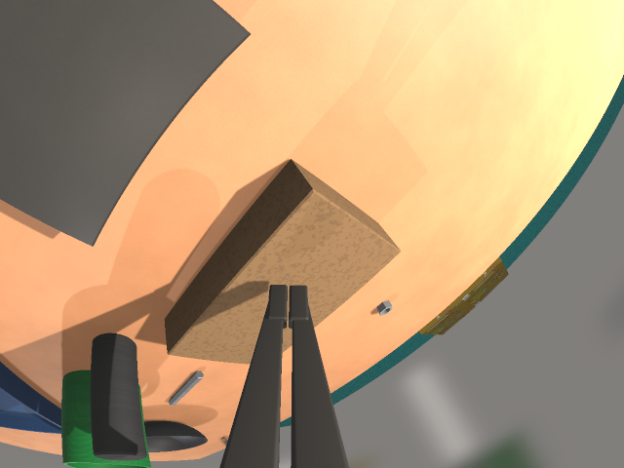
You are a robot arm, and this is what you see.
Prompt: From the camera, how far is the cylinder at (115, 400)? Use cm.
Response: Around 11 centimeters.

Prompt: From the camera, how far is the box at (77, 98)? Use cm.
Response: Around 4 centimeters.

Prompt: From the camera, how far is the bowl at (173, 441)? Use cm.
Response: Around 32 centimeters.

